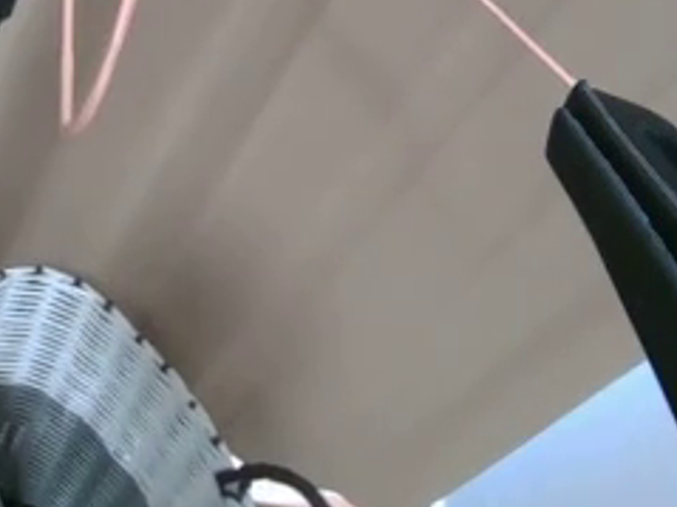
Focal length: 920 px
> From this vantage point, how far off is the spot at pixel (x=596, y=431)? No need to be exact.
Roughly 117cm
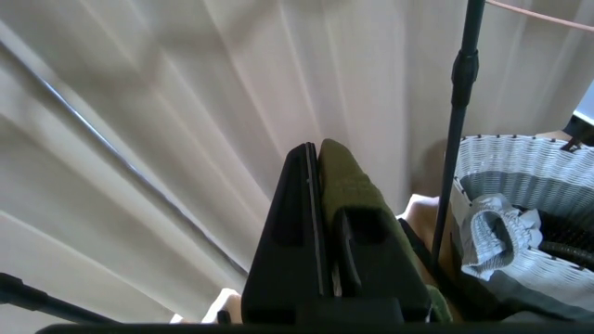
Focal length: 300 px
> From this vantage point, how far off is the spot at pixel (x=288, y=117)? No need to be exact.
Roughly 71cm
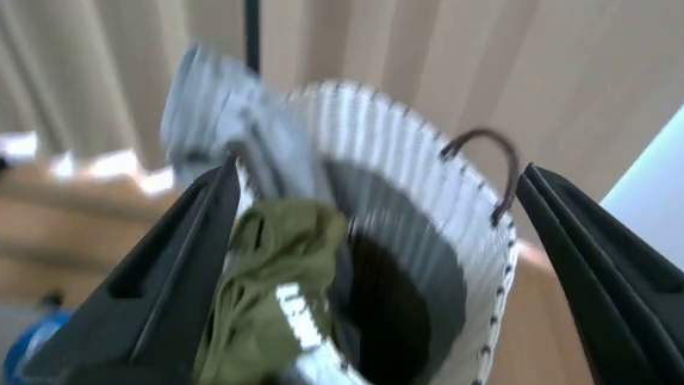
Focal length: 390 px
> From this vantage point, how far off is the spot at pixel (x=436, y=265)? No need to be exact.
Roughly 68cm
